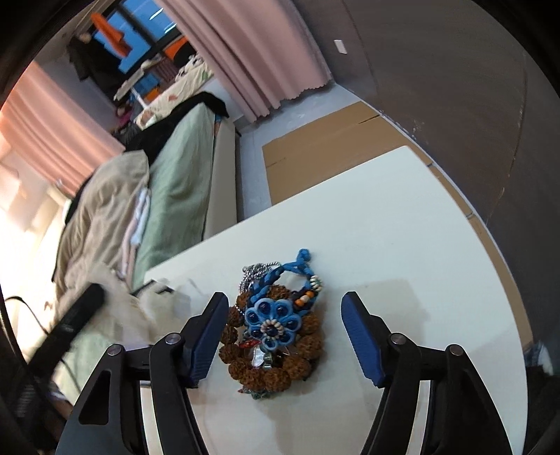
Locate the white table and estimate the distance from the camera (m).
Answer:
(403, 224), 0.162 m

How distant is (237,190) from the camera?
110.6 centimetres

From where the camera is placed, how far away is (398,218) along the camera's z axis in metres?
0.166

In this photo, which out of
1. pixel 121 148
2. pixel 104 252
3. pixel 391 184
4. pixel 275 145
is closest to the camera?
pixel 391 184

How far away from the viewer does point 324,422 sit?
0.117 metres

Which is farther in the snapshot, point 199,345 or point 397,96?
point 397,96

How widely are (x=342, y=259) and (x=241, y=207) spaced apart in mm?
893

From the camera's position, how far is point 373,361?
69 mm

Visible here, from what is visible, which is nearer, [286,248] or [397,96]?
[286,248]

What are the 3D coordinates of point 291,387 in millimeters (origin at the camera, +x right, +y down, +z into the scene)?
(7, 117, 143)

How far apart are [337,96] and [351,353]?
1498 mm

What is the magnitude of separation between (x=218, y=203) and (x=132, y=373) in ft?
2.362

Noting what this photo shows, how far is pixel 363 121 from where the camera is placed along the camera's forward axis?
0.925 m

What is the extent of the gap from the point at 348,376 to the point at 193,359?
0.383 feet

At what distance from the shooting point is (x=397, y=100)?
2.171 ft

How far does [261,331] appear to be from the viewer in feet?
0.459

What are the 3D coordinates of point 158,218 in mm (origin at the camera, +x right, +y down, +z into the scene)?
(-297, -52, 450)

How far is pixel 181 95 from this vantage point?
3.880ft
